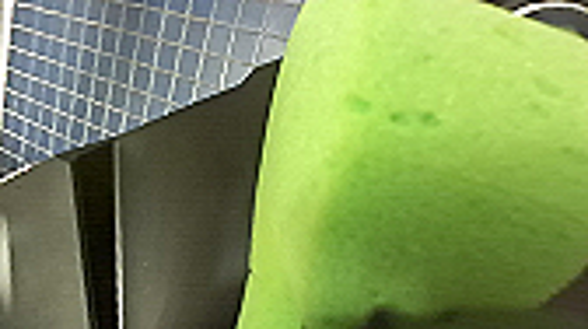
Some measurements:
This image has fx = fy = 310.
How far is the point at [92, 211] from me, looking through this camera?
306 millimetres
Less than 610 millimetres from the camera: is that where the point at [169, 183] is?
Yep
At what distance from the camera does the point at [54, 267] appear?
304 millimetres
